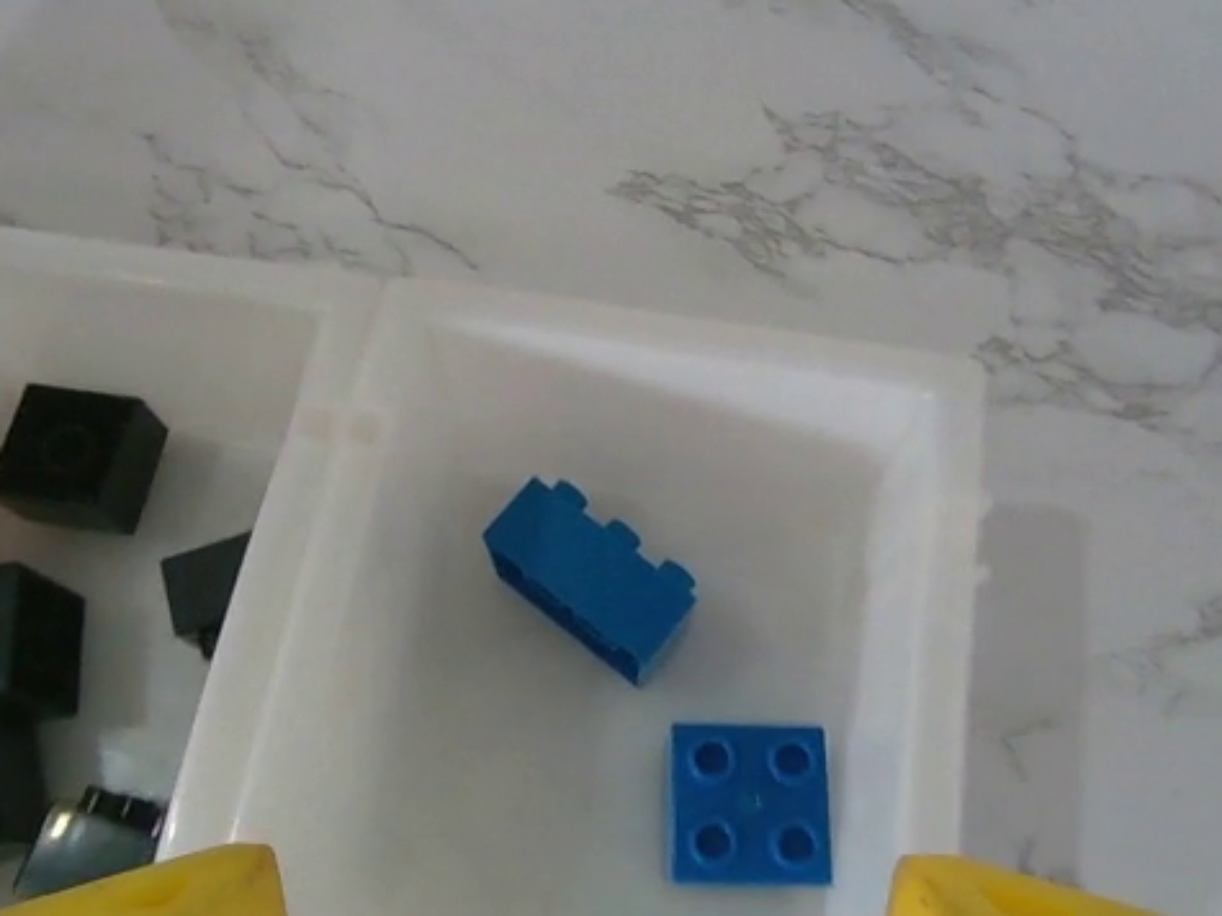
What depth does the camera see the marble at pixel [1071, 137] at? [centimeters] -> around 30.9 centimeters
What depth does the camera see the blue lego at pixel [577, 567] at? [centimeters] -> around 22.9 centimeters
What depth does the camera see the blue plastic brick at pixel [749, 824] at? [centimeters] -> around 20.0 centimeters
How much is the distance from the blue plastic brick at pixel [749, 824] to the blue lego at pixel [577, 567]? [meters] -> around 0.067 meters
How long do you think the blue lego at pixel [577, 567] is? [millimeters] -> around 48 millimeters
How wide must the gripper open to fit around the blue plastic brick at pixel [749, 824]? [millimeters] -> around 32 millimeters
